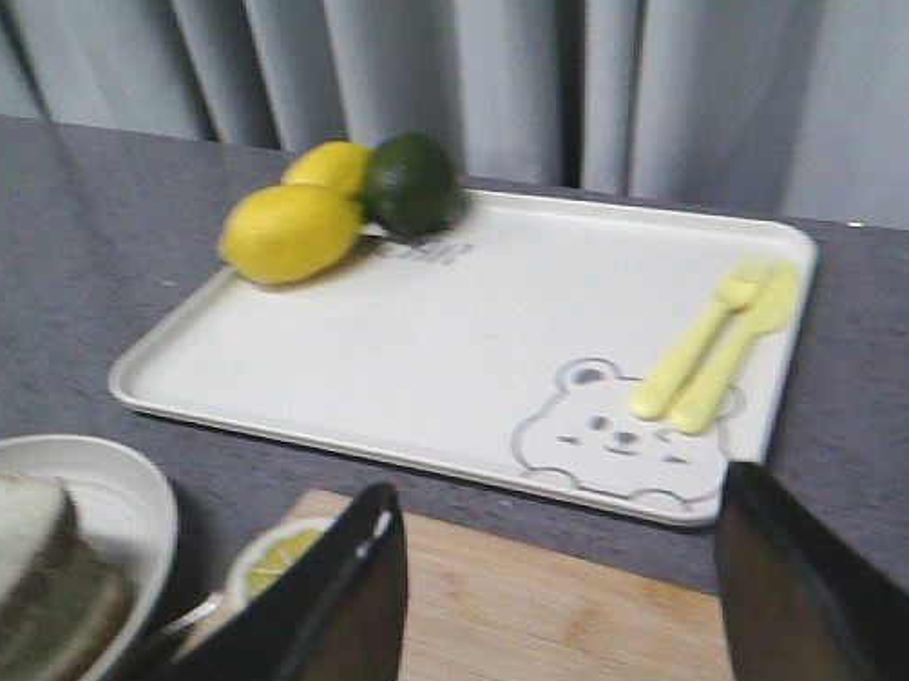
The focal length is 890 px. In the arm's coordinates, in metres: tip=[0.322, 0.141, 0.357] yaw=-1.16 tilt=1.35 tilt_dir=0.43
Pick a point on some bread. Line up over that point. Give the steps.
Bread: at (51, 602)
Going straight down, the gripper lands: below the picture
Offset right in the picture ≈ -0.219 m
Offset up in the picture ≈ 0.147 m
Picture right, in the arm's axes = (cos(yaw), sin(yaw)) = (cos(-1.16), sin(-1.16)) = (0.399, -0.917)
Picture up, in the arm's axes = (-sin(yaw), cos(yaw)) = (0.917, 0.399)
Move = offset right × picture right + offset up × picture up = -0.219 × (0.399, -0.917) + 0.147 × (0.917, 0.399) = (0.047, 0.259) m
New position = tip + move = (0.322, 0.141) + (0.047, 0.259) = (0.369, 0.400) m
Distance to move = √(0.047² + 0.259²) = 0.263 m
Lined up before moving (within 0.02 m)? 0.263 ≥ 0.02, so no
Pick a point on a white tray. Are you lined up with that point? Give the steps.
White tray: at (480, 354)
Going straight down, the gripper lands: below the picture
Offset right in the picture ≈ -0.071 m
Offset up in the picture ≈ 0.344 m
Picture right, in the arm's axes = (cos(yaw), sin(yaw)) = (cos(-1.16), sin(-1.16)) = (0.399, -0.917)
Picture up, in the arm's axes = (-sin(yaw), cos(yaw)) = (0.917, 0.399)
Move = offset right × picture right + offset up × picture up = -0.071 × (0.399, -0.917) + 0.344 × (0.917, 0.399) = (0.287, 0.202) m
New position = tip + move = (0.322, 0.141) + (0.287, 0.202) = (0.609, 0.343) m
Distance to move = √(0.287² + 0.202²) = 0.351 m
Lined up (within 0.02 m)? 0.351 ≥ 0.02, so no
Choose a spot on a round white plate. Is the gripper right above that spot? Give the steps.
Round white plate: at (127, 511)
Going straight down, the gripper lands: below the picture
Offset right in the picture ≈ -0.228 m
Offset up in the picture ≈ 0.220 m
Picture right, in the arm's axes = (cos(yaw), sin(yaw)) = (cos(-1.16), sin(-1.16)) = (0.399, -0.917)
Picture up, in the arm's axes = (-sin(yaw), cos(yaw)) = (0.917, 0.399)
Move = offset right × picture right + offset up × picture up = -0.228 × (0.399, -0.917) + 0.220 × (0.917, 0.399) = (0.111, 0.297) m
New position = tip + move = (0.322, 0.141) + (0.111, 0.297) = (0.433, 0.438) m
Distance to move = √(0.111² + 0.297²) = 0.317 m
Lined up (within 0.02 m)? 0.317 ≥ 0.02, so no
